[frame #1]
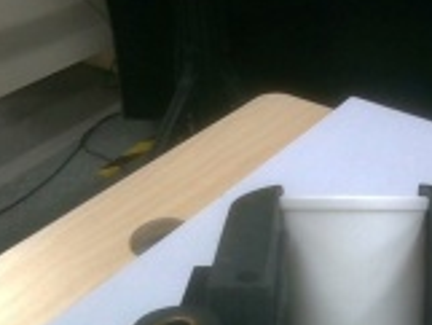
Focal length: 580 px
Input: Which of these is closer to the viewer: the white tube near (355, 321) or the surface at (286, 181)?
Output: The white tube near (355, 321).
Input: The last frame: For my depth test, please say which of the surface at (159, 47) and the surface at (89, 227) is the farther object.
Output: The surface at (159, 47).
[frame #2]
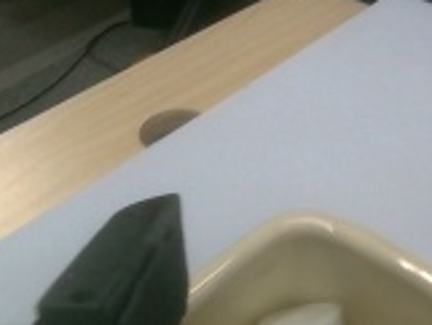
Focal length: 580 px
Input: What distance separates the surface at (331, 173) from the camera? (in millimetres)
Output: 327 mm.
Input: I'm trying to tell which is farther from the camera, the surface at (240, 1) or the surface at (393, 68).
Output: The surface at (240, 1).
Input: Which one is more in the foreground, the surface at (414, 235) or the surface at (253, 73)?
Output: The surface at (414, 235).
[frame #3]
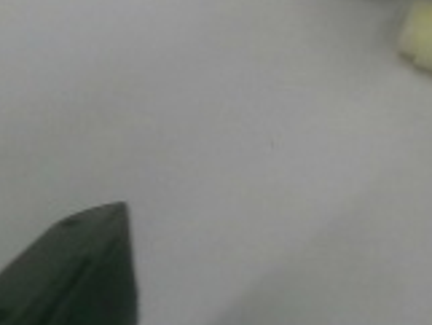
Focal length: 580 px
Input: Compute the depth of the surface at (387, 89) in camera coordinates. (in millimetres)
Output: 187 mm.
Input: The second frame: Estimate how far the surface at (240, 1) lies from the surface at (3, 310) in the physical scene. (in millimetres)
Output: 1241 mm.
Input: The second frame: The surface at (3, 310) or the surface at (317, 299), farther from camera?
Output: The surface at (3, 310).
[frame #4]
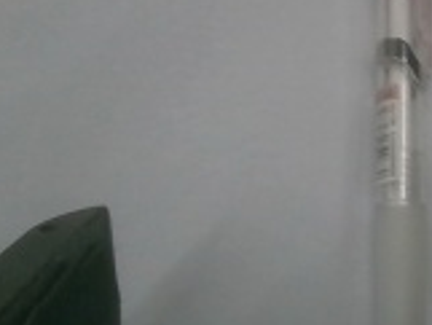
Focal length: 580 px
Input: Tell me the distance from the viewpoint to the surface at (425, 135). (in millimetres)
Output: 145 mm.
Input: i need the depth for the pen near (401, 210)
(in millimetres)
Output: 138 mm.
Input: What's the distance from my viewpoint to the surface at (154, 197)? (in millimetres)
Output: 141 mm.
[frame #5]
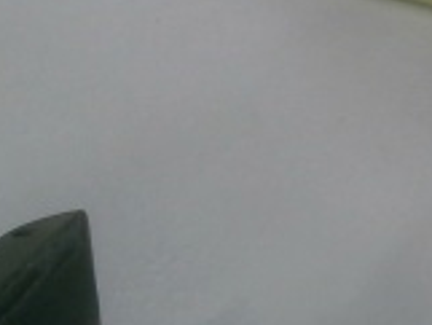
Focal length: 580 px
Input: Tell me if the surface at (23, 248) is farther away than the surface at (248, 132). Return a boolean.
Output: False
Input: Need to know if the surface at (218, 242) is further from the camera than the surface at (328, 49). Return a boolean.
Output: False
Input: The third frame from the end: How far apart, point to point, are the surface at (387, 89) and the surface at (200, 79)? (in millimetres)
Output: 61 mm.
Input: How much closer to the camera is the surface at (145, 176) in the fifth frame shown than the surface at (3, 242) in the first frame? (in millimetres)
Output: 1339 mm.
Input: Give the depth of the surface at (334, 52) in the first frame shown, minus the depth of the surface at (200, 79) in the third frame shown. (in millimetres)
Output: 924 mm.
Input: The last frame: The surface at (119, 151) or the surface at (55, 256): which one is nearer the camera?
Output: The surface at (55, 256).
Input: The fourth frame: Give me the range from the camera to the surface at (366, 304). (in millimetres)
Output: 130 mm.
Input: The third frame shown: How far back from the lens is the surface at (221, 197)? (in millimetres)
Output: 163 mm.
